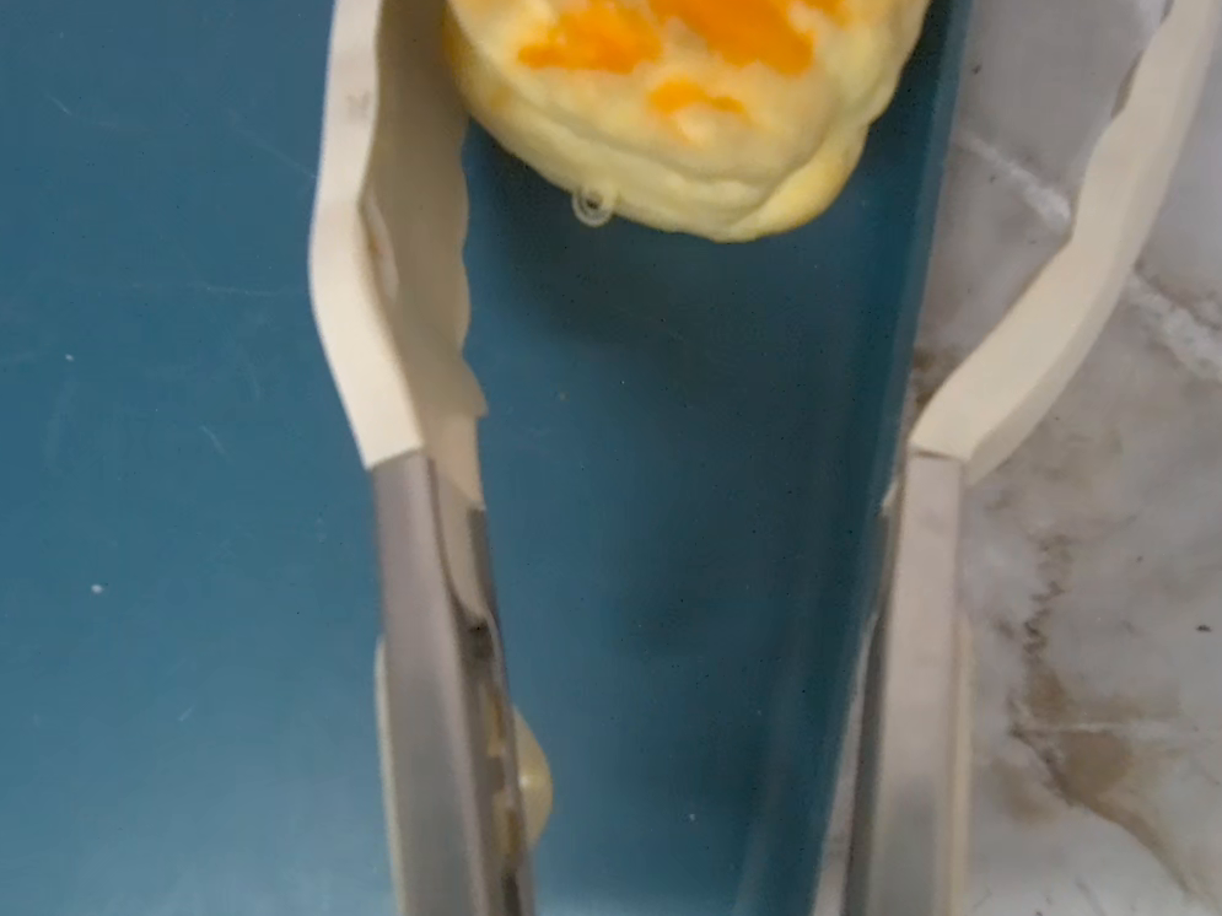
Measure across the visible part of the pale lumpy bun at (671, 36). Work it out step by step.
Actual span: about 5.5 cm
Endpoints: (448, 36), (916, 36)
Span in the image = 916 - 448 = 468 px
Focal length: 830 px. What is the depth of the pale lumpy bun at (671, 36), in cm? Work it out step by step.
Distance from the camera = focal length * actual span / span in the image = 830 * 5.5 / 468 = 9.8 cm
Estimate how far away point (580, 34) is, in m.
0.088
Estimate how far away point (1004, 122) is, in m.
0.136
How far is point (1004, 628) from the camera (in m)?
0.136
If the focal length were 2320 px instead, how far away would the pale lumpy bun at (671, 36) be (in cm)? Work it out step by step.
Distance from the camera = focal length * actual span / span in the image = 2320 * 5.5 / 468 = 27.3 cm
